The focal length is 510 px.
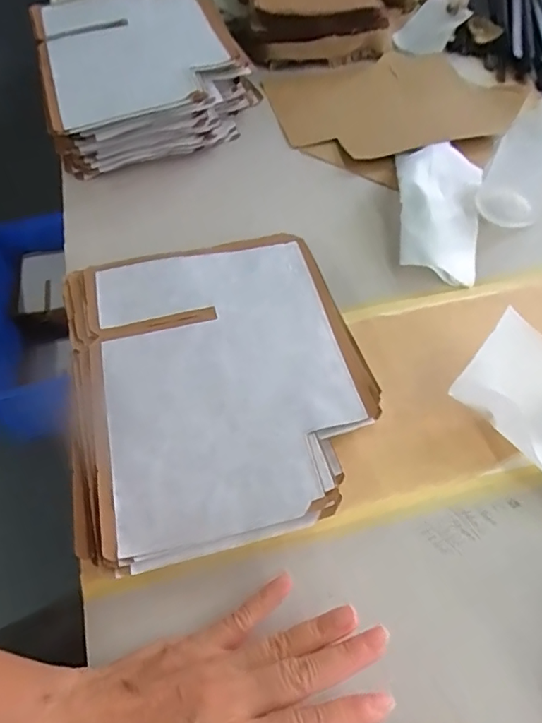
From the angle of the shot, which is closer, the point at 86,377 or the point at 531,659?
the point at 531,659

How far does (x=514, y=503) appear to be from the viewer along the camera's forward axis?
357 millimetres

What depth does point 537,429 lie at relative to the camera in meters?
0.369

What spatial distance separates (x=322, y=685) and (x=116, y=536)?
0.145 metres

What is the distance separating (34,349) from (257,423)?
0.987 m

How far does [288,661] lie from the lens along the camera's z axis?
275mm

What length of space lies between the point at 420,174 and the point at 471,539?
13.42 inches

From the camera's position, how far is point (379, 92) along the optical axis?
607 mm

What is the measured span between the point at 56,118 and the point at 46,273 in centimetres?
76.8

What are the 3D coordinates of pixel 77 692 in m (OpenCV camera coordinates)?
(-0.100, 0.171, 0.262)

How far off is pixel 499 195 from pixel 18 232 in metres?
1.080

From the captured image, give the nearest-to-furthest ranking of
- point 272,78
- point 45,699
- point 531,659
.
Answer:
point 45,699 < point 531,659 < point 272,78

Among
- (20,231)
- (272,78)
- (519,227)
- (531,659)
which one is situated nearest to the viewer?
(531,659)

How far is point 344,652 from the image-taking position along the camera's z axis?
276mm

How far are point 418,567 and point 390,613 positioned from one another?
3.5 centimetres

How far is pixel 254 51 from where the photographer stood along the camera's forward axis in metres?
0.628

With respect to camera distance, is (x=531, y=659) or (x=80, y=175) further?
(x=80, y=175)

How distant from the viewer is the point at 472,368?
372 mm

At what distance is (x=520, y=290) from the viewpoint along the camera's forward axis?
0.463 m

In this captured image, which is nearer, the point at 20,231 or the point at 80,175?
the point at 80,175

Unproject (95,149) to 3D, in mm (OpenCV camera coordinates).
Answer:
(-173, -209, 501)

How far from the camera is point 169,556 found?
311 mm

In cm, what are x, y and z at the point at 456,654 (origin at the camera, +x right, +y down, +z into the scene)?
(11.3, 17.8, 30.8)
